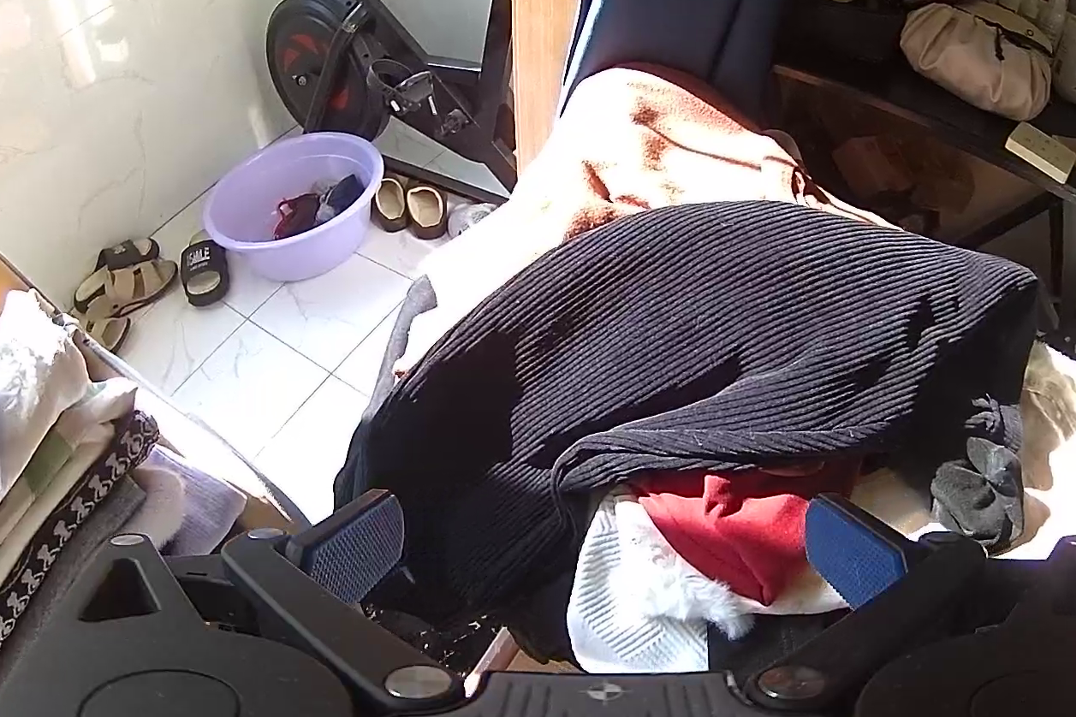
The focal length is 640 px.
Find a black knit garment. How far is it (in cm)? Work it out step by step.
Position in the image: (702, 335)
Edge pixels: (627, 216), (712, 469)
Apparent size = sqrt((712 - 627)^2 + (469 - 216)^2) = 267 px
Physical size: about 21.3 cm
Depth = focal length * physical size / apparent size = 640 * 21.3 / 267 = 51.1 cm
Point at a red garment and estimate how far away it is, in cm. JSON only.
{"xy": [735, 524], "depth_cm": 45.6}
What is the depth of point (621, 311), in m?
0.51
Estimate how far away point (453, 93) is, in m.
1.33
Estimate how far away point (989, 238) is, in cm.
114.7
